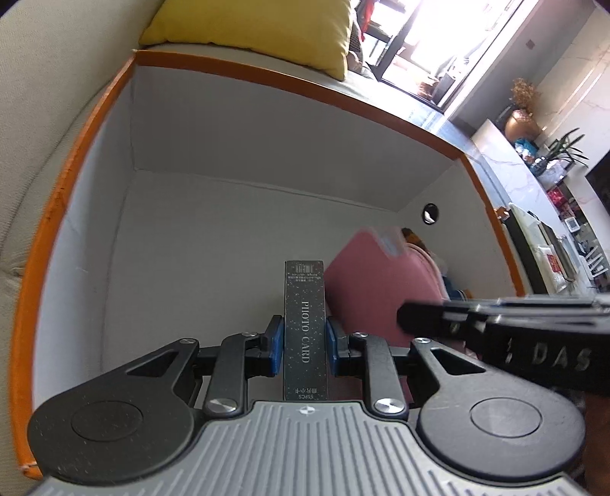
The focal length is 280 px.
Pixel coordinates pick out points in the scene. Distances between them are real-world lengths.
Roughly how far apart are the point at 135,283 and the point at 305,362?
12.7cm

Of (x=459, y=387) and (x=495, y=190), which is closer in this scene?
(x=459, y=387)

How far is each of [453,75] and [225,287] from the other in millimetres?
2953

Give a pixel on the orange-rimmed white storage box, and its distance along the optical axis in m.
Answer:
[76,183], 0.081 m

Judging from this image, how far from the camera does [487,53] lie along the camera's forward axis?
161.4cm

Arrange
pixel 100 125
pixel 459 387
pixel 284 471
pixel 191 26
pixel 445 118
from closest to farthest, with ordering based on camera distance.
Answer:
1. pixel 284 471
2. pixel 459 387
3. pixel 100 125
4. pixel 191 26
5. pixel 445 118

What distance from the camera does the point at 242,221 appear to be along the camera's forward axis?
22.1 centimetres

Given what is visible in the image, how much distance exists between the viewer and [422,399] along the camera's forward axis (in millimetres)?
76

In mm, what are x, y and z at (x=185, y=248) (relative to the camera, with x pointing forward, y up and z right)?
(194, 7, -86)

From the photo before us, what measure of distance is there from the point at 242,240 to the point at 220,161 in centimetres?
6.3

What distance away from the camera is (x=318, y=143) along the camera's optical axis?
0.20 metres

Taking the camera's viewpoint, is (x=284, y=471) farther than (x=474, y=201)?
No

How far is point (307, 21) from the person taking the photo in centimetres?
45.7

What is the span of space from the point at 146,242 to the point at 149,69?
118 millimetres

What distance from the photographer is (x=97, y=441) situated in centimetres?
4.0

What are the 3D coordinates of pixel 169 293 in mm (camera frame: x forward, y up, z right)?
(177, -24, -91)

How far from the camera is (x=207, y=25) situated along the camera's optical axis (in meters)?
0.39

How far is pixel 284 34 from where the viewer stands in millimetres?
451

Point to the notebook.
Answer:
(373,290)
